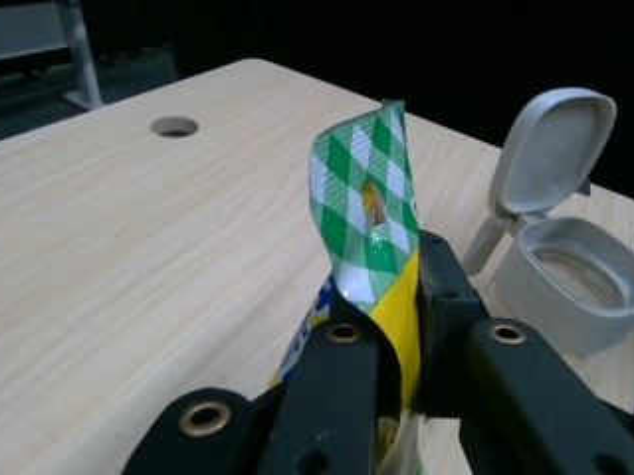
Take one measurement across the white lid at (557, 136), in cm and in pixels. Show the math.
True span ≈ 7.7 cm
Opposite edges: (520, 212), (582, 88)
Span in pixels = √((582 − 520)² + (212 − 88)²) = 139 px
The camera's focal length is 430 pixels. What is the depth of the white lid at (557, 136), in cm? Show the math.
Distance from the camera = focal length × true span ÷ span in pixels = 430 × 7.7 ÷ 139 = 23.8 cm
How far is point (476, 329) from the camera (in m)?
0.07
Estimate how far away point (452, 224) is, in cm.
43.0
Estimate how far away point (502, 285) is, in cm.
26.3
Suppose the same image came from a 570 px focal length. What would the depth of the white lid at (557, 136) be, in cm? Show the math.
Distance from the camera = focal length × true span ÷ span in pixels = 570 × 7.7 ÷ 139 = 31.6 cm
